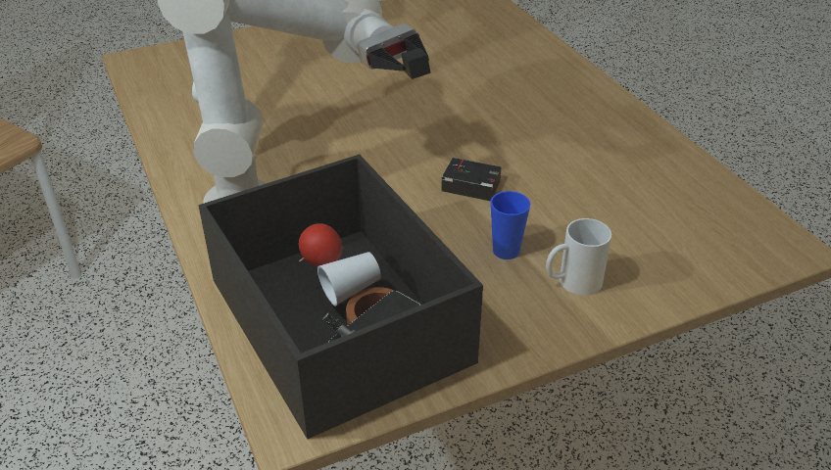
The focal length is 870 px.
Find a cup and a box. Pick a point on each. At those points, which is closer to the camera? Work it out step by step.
Cup: pixel (348, 276), depth ≈ 141.6 cm
Box: pixel (470, 179), depth ≈ 172.1 cm
Compare the depths: 141.6 < 172.1
Closer to the camera: cup
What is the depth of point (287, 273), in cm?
155.5
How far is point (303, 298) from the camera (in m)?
1.506
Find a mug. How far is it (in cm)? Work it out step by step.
Position in the image: (581, 258)
Edge pixels: (570, 292), (585, 219)
Size in pixels = √((585 - 570)² + (292 - 219)²) = 75 px
Real size ≈ 13.0 cm
Depth = focal length × real size / size in pixels = 870 × 13.0 / 75 = 150.8 cm
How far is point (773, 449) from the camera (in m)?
2.039
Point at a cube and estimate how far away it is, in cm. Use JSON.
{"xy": [415, 63], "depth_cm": 146.2}
